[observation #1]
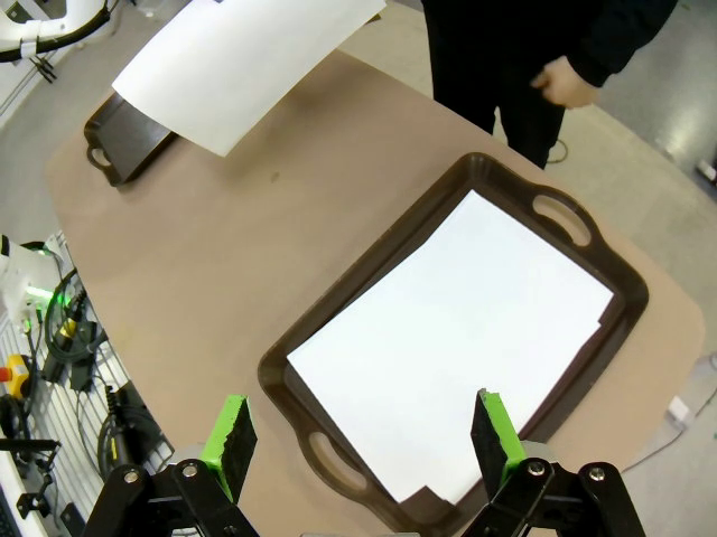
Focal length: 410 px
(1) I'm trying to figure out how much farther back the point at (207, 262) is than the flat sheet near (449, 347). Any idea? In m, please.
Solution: 0.102 metres
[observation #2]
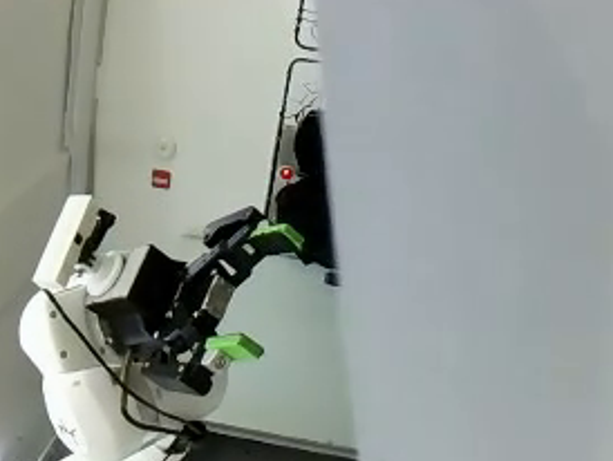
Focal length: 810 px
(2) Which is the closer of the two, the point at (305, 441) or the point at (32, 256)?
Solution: the point at (32, 256)
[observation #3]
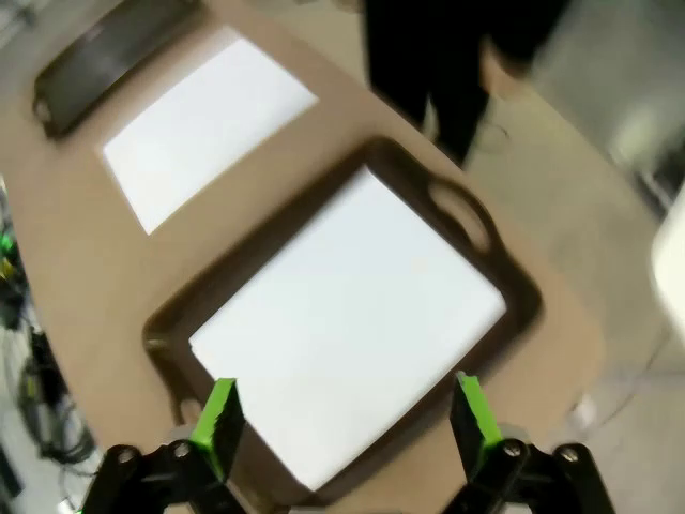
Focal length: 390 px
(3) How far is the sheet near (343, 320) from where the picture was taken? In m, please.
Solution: 0.432 metres
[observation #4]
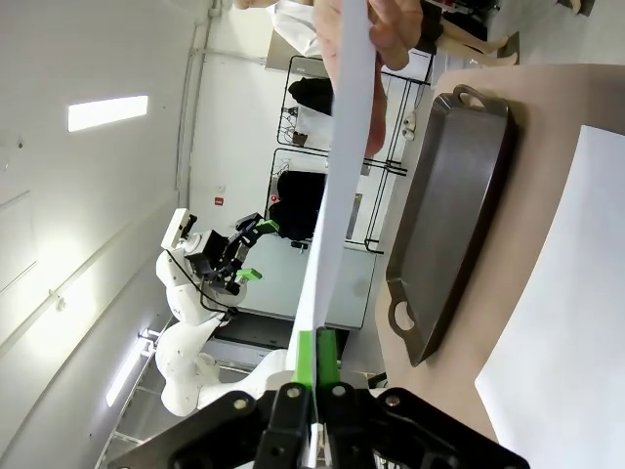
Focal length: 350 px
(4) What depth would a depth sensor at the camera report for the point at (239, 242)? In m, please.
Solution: 0.607 metres
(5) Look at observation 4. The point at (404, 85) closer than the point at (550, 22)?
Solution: no
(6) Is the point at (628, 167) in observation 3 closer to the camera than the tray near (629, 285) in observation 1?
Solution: no
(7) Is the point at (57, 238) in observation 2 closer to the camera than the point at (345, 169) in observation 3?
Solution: no
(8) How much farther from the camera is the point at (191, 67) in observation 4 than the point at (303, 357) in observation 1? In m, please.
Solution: 3.212 metres
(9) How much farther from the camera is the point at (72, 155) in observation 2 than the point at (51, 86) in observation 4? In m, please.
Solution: 3.047 metres
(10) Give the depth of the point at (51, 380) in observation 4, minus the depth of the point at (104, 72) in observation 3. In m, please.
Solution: 1.471 metres
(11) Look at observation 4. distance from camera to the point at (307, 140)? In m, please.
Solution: 4.056 metres
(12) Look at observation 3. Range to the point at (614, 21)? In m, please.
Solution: 0.994 metres
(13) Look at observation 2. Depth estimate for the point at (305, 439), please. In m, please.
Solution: 5.193 metres
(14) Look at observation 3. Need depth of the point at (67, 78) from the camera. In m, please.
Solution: 0.592 metres
